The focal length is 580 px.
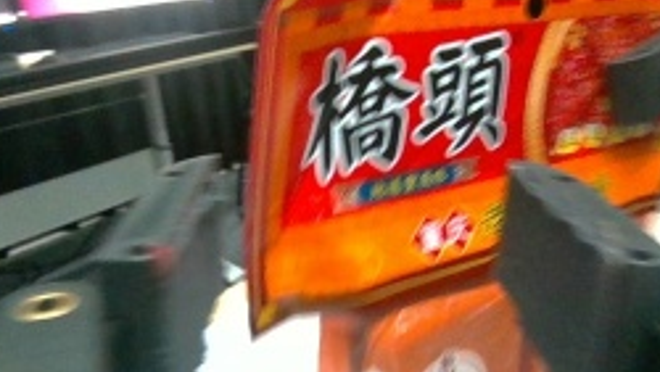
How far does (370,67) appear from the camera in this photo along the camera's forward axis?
143 mm

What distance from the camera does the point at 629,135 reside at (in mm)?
201

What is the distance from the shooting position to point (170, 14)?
6.346 feet

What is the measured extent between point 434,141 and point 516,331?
74 millimetres

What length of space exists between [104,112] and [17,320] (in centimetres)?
211.9

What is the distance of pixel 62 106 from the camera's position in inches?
74.68

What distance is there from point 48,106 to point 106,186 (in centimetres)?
34.5

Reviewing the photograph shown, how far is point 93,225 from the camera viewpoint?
224.7cm

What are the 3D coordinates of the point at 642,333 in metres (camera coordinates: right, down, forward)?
(0.042, 0.020, 0.077)

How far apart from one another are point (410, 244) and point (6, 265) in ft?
7.190

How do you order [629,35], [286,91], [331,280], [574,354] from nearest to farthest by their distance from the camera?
[574,354]
[286,91]
[331,280]
[629,35]

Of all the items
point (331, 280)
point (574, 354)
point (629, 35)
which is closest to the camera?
point (574, 354)

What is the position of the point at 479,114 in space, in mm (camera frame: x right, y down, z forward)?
(42, -20, 164)

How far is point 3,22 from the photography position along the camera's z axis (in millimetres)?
1470

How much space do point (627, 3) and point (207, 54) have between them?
1283 millimetres

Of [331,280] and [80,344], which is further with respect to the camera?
[331,280]

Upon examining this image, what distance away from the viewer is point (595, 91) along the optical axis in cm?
18.7

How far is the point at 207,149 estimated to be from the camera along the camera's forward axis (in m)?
2.562

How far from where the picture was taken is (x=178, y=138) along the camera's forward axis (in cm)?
243.4

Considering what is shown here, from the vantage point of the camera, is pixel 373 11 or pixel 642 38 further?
pixel 642 38

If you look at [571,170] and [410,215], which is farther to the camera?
[571,170]

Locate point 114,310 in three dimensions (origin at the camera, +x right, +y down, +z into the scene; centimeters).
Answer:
(-2.7, 1.6, 7.1)

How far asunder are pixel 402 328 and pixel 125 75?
1.169m
